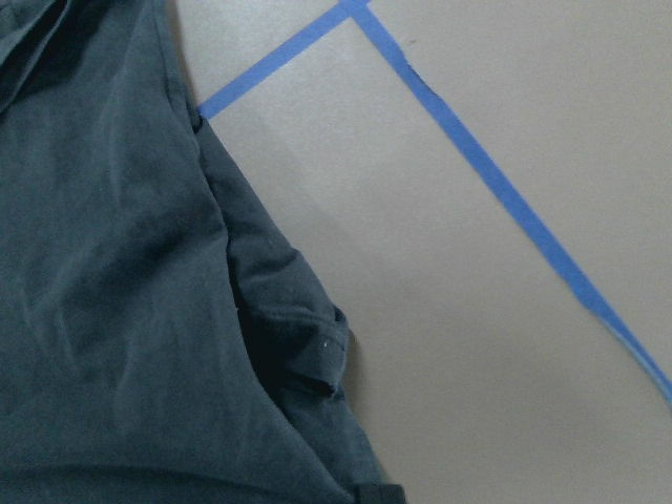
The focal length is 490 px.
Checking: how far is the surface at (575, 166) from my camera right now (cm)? 23.4cm
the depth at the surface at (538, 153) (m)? 0.236m
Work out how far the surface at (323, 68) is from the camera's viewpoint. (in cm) 25.5cm
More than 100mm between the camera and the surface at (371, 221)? Yes
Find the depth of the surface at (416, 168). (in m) 0.242m
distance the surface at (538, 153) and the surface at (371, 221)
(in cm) 8.7cm
